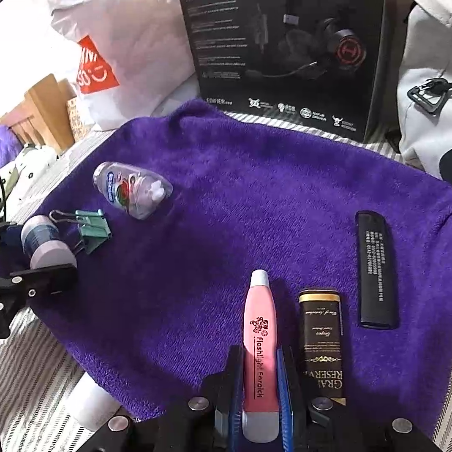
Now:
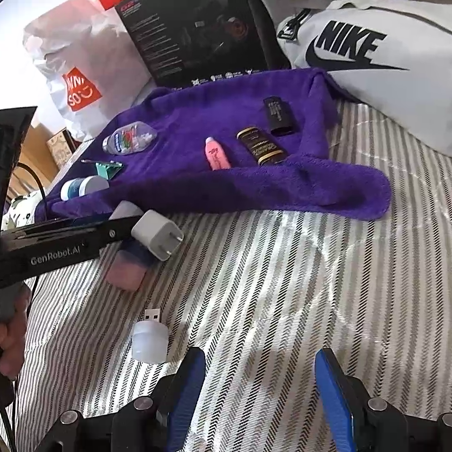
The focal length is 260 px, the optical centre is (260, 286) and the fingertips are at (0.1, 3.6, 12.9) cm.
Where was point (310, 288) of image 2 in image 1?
out of view
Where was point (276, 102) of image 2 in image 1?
[379, 235]
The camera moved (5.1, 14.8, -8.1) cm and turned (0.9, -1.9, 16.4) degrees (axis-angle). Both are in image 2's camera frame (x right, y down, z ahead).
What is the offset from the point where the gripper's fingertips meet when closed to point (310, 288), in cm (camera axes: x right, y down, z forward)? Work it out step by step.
Match in image 1: out of view, so can't triangulate
Depth: about 15.0 cm
Right of the camera = (x - centre x) * depth / focal length = (310 - 260) * 15.0 / 260 = 2.9 cm
Down from the camera = (y - centre y) * depth / focal length = (288 - 286) * 15.0 / 260 = 0.1 cm
From the fingertips = (right, down, depth) - fingertips = (2.9, 0.1, 15.0) - (0.1, 3.6, 12.9) = (2.8, -3.5, 2.1) cm
If I closed now, would that point be between the fingertips? no
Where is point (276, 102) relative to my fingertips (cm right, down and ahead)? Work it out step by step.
Match in image 1: (379, 235)
Lens distortion: too large to triangulate
Depth: about 23.0 cm
Right of the camera: about 1.8 cm
Down from the camera: about -20.0 cm
From the fingertips = (right, down, depth) - fingertips = (1.8, -20.0, 23.0) - (0.1, 3.6, 12.9) = (1.7, -23.6, 10.1) cm
If I closed now, would that point be between the fingertips? no
